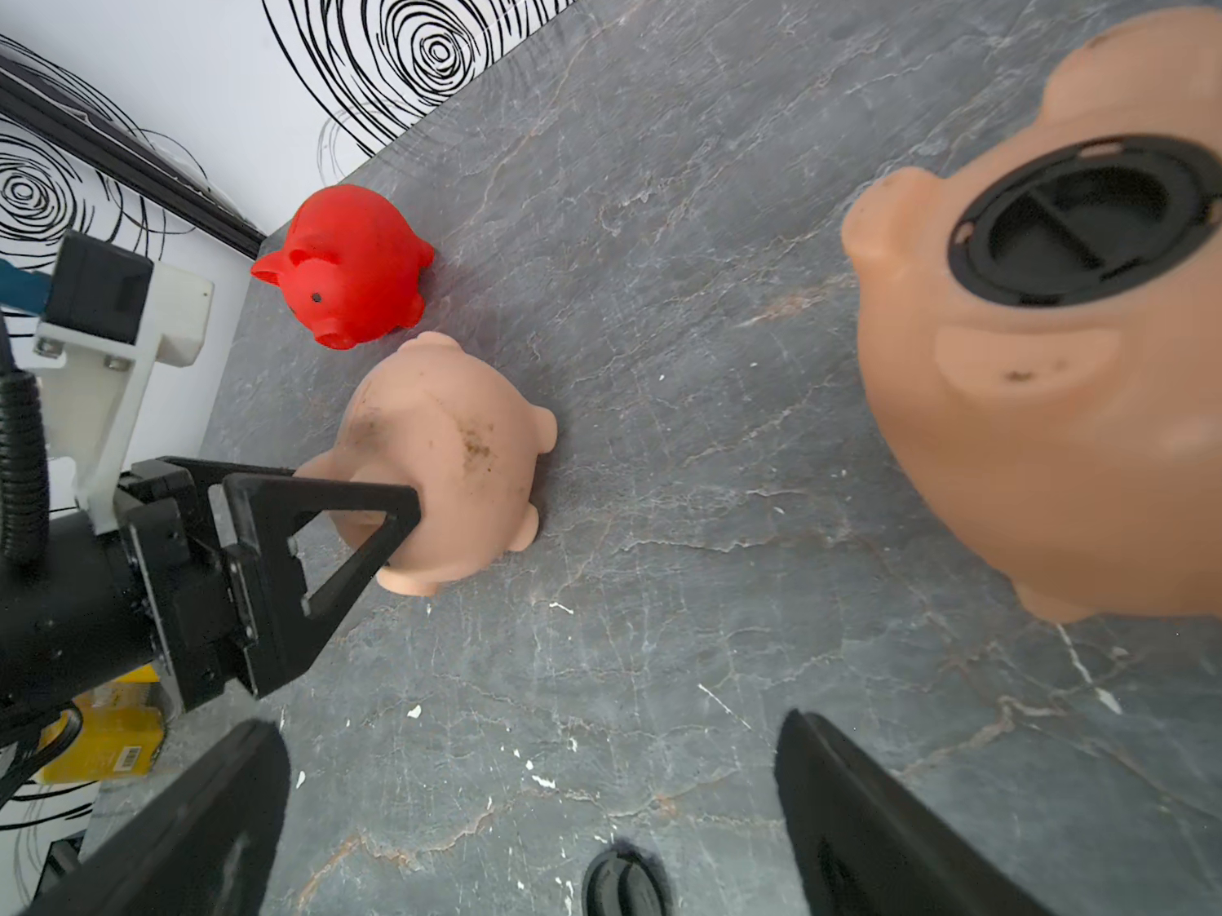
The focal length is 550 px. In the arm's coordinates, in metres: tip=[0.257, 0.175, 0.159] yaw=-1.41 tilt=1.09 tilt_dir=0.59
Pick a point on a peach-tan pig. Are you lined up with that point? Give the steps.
Peach-tan pig: at (1103, 387)
Going straight down, the gripper lands at: (806, 743)
Gap right in the image: about 0.091 m
Gap up in the image: about 0.055 m
Image right, in the arm's axes = (cos(yaw), sin(yaw)) = (cos(-1.41), sin(-1.41)) = (0.160, -0.987)
Image up, in the arm's axes = (-sin(yaw), cos(yaw)) = (0.987, 0.160)
Move = gap right * image right + gap up * image up = 0.091 * (0.160, -0.987) + 0.055 * (0.987, 0.160) = (0.069, -0.081) m
New position = tip + move = (0.257, 0.175) + (0.069, -0.081) = (0.326, 0.094) m
Distance to move = sqrt(0.069^2 + (-0.081)^2) = 0.106 m
Lined up (within 0.02 m)? 0.106 >= 0.02, so no
